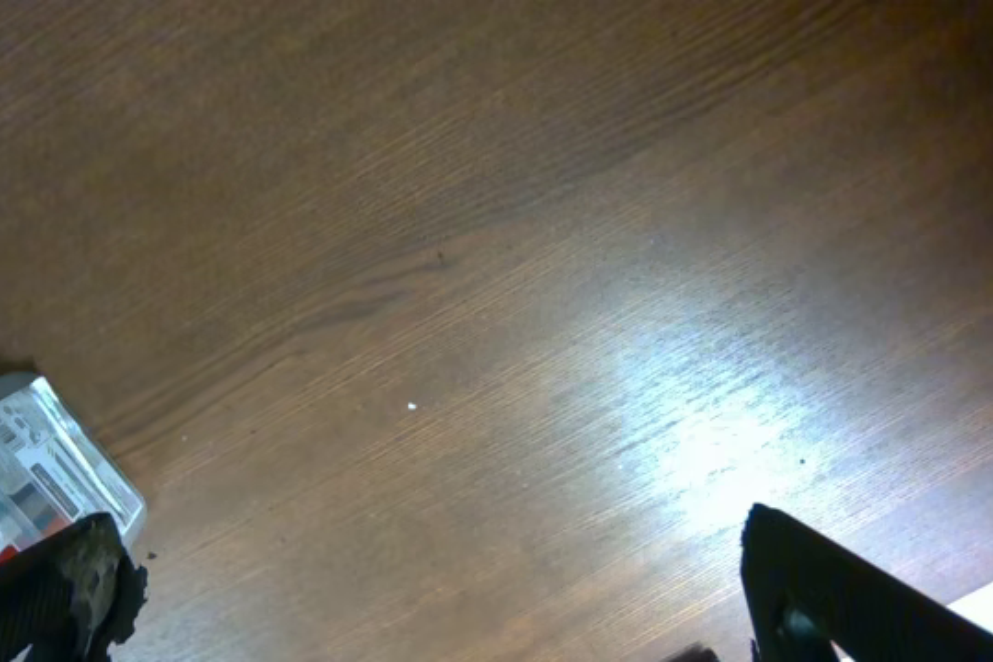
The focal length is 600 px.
(1) Find the depth of the container seen at x=11, y=442. Give it in metres. Format: JSON
Solution: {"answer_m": 0.274}
(2) Should you shift left or right to be lined up with the container seen at x=11, y=442? Format: JSON
Solution: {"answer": "left"}
